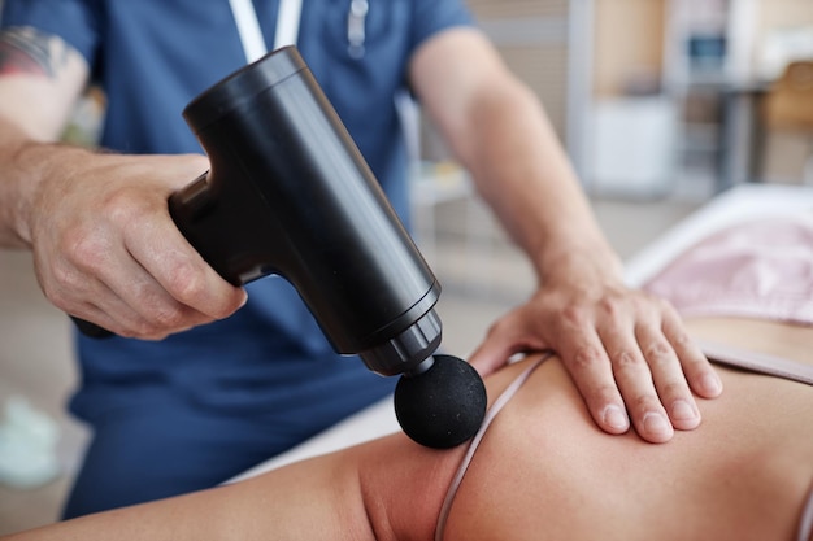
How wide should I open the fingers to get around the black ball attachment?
4.6cm

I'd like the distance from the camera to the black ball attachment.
53.5cm

